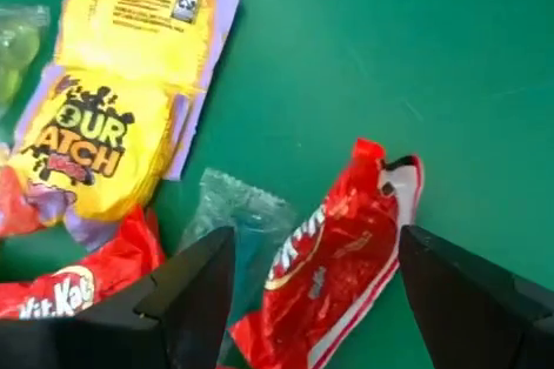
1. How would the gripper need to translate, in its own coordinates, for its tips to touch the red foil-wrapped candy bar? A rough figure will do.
1 cm right; 1 cm down; 1 cm forward.
